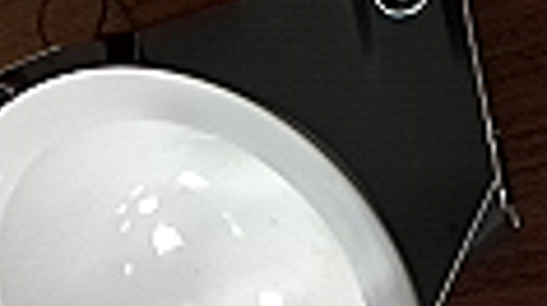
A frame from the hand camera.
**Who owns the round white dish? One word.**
Unknown

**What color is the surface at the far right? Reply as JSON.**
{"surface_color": "dark brown"}

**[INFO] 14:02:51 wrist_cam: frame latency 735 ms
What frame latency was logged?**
735 ms

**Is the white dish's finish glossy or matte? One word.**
Glossy

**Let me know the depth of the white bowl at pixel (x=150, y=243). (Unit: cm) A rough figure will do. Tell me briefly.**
About 17 cm from the camera.

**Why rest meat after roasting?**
Resting helps the meat keep more of its juices when it is cut.

